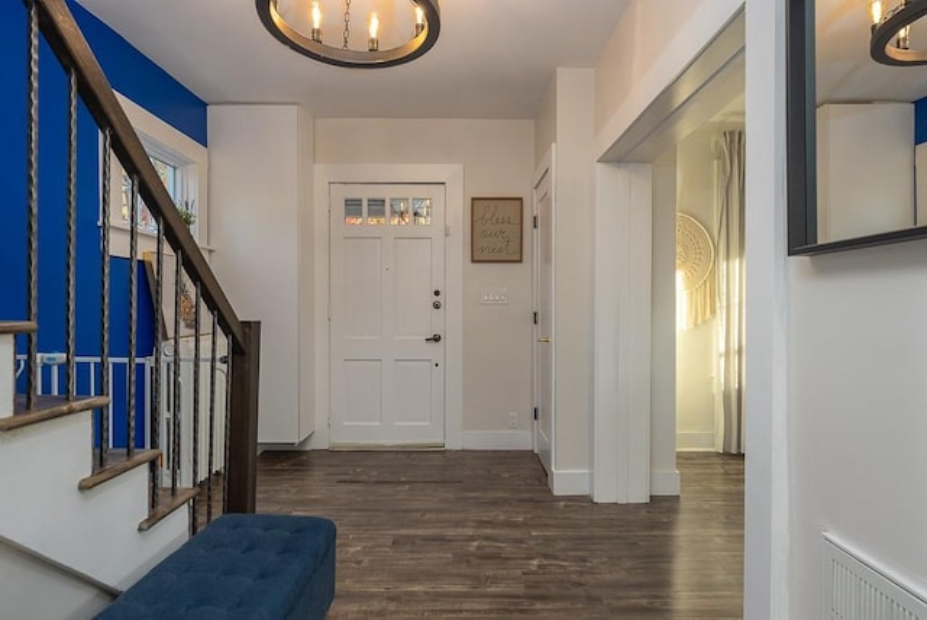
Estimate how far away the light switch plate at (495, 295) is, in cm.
403.9
